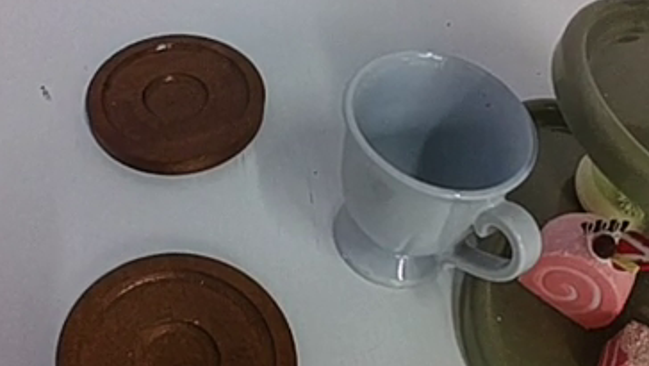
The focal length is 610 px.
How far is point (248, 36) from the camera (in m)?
0.415
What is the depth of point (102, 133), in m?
0.325
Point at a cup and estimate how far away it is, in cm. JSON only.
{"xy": [439, 143], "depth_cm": 30.9}
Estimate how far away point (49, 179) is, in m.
0.309
